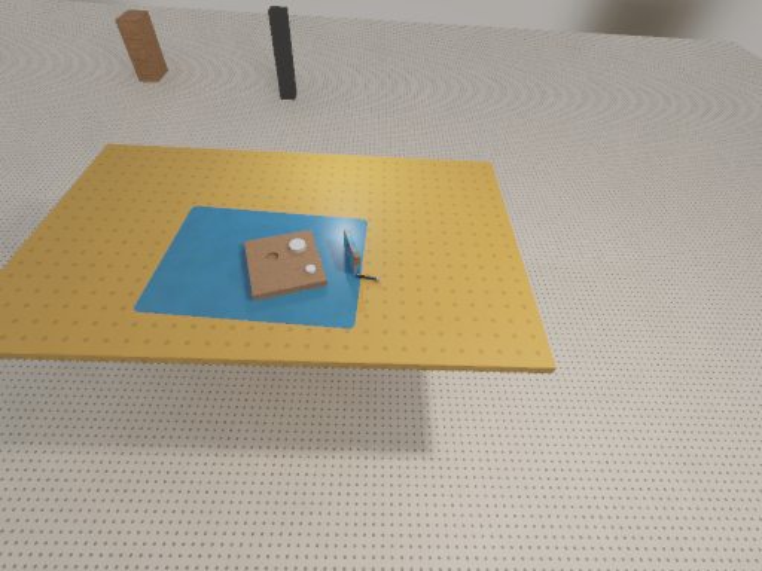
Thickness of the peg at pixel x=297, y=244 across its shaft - 44 millimetres
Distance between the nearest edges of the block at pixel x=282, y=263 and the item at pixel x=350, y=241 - 79 millimetres
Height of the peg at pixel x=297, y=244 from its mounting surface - 12 millimetres
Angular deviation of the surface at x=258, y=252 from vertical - 89°
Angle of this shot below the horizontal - 50°
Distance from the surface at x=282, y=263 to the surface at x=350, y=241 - 193 millimetres
